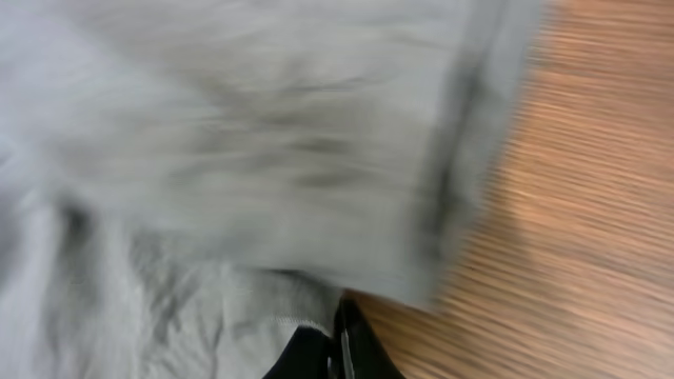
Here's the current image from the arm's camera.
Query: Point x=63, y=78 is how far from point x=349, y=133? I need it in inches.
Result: Roughly 6.8 inches
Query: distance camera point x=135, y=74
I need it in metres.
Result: Roughly 0.175 metres
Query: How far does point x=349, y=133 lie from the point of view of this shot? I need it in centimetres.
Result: Roughly 13.6 centimetres
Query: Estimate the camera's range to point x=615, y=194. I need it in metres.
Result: Roughly 0.107 metres
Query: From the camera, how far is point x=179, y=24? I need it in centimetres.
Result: Roughly 17.7 centimetres
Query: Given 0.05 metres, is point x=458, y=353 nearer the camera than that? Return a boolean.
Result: False
